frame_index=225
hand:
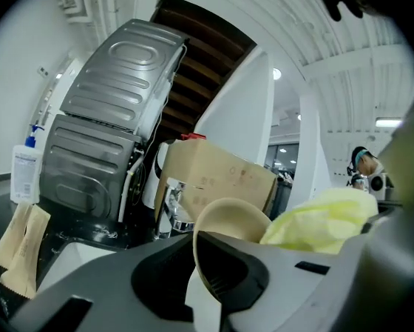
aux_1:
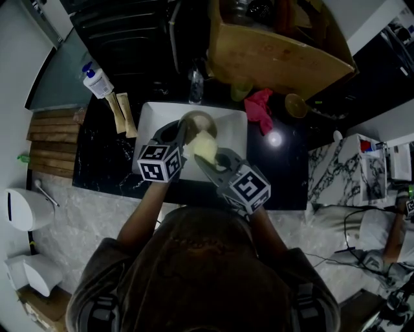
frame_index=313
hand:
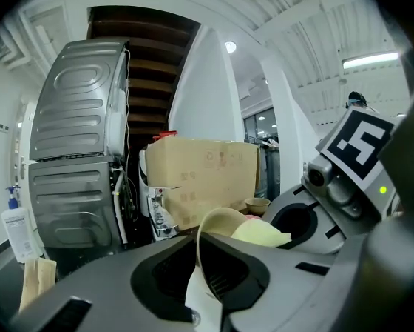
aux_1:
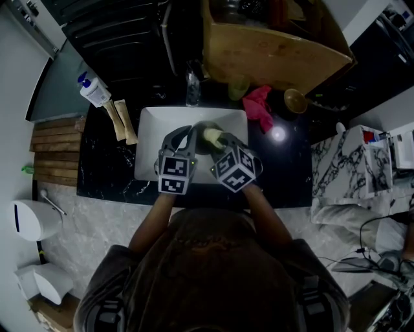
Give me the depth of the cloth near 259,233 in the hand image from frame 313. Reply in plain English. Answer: I'd estimate 10.2 cm.
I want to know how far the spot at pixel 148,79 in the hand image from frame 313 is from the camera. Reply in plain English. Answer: Estimated at 124.1 cm.
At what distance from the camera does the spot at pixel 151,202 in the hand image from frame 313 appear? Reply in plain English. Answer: Depth: 24.6 cm.
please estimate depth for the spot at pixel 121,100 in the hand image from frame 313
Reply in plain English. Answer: I'd estimate 55.2 cm.
